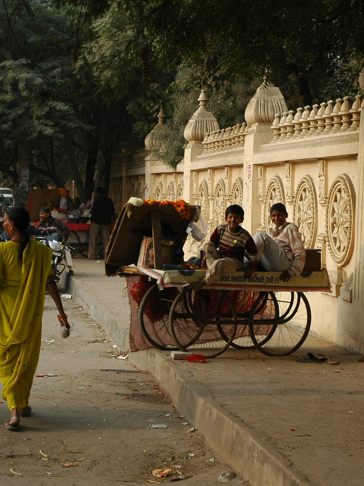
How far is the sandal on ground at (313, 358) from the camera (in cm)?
721.1
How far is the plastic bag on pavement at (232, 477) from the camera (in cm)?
450.0
